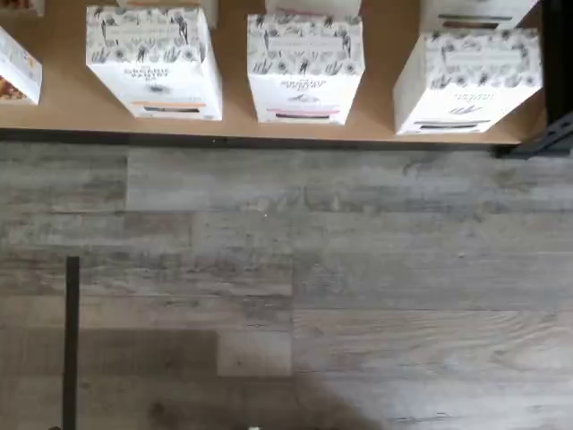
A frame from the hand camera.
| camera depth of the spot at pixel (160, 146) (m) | 0.808 |
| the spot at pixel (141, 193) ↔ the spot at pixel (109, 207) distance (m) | 0.050 |
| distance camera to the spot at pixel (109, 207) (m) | 0.798 |
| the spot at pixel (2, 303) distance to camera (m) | 0.782 |
